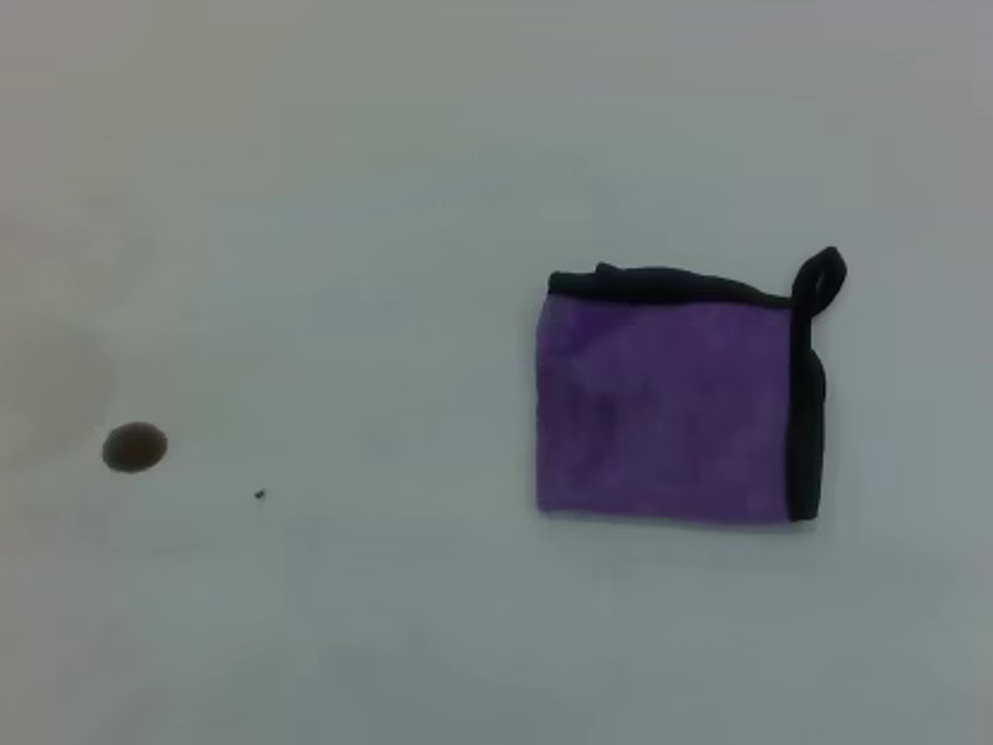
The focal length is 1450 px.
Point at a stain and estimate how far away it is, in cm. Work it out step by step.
Pixel: (135, 446)
Edges: (104, 447), (168, 447)
Span in the image = 168 - 104 = 64 px
True span ≈ 2.7 cm
Depth = focal length × true span / span in the image = 1450 × 2.7 / 64 = 61.2 cm
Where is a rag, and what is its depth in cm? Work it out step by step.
Pixel: (678, 413)
Edges: (537, 386), (824, 386)
Span in the image = 824 - 537 = 287 px
True span ≈ 11.6 cm
Depth = focal length × true span / span in the image = 1450 × 11.6 / 287 = 58.6 cm
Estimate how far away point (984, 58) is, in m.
0.688
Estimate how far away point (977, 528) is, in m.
0.553
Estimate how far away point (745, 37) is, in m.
0.709
